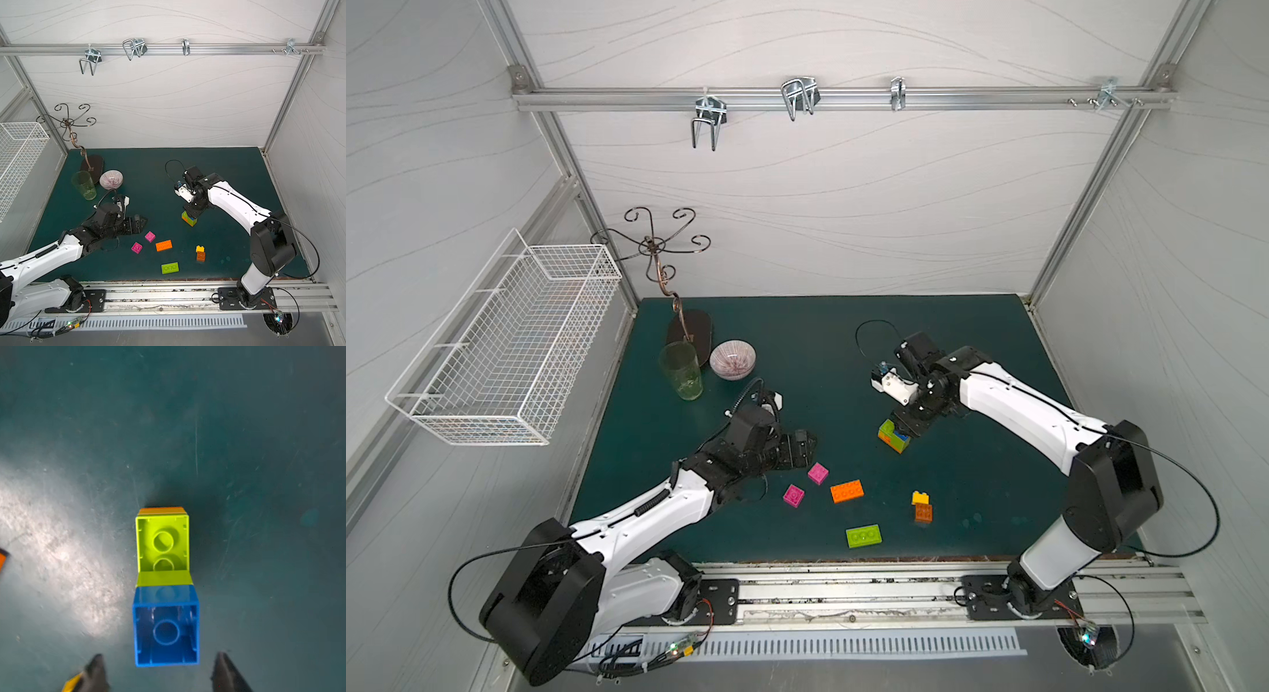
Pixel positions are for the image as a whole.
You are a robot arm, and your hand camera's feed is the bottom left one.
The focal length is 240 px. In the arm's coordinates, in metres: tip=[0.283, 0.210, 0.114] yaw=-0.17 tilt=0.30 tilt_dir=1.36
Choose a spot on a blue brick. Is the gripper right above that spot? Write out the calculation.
Blue brick: at (165, 626)
Where the gripper would land: (156, 626)
Offset right in the picture ~ 0.004 m
Offset up in the picture ~ 0.000 m
Picture right, in the arm's axes = (cos(yaw), sin(yaw)) = (cos(-0.17), sin(-0.17)) = (0.986, -0.169)
Picture up, in the arm's axes = (-sin(yaw), cos(yaw)) = (0.169, 0.986)
Move = offset right * picture right + offset up * picture up = 0.004 * (0.986, -0.169) + 0.000 * (0.169, 0.986) = (0.004, -0.001) m
Target = tip + move = (0.283, 0.210) + (0.004, -0.001) = (0.287, 0.209) m
Distance to move = sqrt(0.004**2 + (-0.001)**2) = 0.004 m
Lined up (within 0.02 m)? 0.004 < 0.02, so yes
